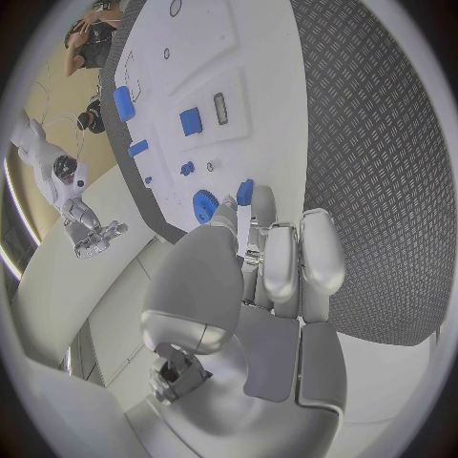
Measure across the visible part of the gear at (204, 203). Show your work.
Actual size: about 4.4 cm
Endpoints: (196, 216), (211, 193)
Size in pixels = sqrt((211 - 196)^2 + (216 - 193)^2) = 27 px
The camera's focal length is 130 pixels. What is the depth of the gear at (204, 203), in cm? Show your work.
Distance = focal length * actual size / size in pixels = 130 * 4.4 / 27 = 21.2 cm
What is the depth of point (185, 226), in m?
0.318
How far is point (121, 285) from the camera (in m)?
1.060
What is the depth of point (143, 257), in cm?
128.1
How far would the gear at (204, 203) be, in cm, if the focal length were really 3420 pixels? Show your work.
Distance = focal length * actual size / size in pixels = 3420 * 4.4 / 27 = 557.3 cm
